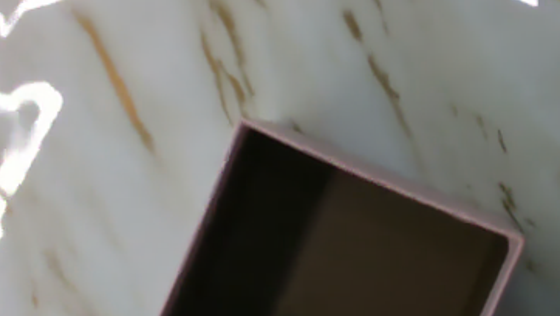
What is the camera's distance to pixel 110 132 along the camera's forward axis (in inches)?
16.63

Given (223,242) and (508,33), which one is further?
(223,242)

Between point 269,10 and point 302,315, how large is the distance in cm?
17.5

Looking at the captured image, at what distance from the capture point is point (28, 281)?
0.43 m

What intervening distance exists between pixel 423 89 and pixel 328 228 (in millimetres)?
96

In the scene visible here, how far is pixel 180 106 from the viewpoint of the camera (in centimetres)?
41.4

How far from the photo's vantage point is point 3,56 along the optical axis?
0.43 metres

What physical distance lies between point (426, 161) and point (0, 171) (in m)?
0.25

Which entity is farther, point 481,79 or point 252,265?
point 252,265

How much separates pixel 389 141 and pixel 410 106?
0.077 feet

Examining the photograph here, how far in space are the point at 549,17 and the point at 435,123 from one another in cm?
8.6

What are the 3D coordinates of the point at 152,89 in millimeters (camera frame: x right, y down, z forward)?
(-74, -40, 417)

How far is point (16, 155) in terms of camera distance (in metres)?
0.43

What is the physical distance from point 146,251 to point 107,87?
98 millimetres

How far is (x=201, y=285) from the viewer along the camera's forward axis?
1.333 feet

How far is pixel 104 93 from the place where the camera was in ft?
1.38

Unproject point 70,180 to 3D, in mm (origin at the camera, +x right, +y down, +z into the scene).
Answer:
(-122, 13, 428)

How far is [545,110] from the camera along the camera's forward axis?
1.230ft

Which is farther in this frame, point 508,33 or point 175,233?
point 175,233

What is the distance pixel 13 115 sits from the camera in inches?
17.03

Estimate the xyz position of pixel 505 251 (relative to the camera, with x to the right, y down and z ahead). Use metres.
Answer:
(0.125, 0.052, 0.379)
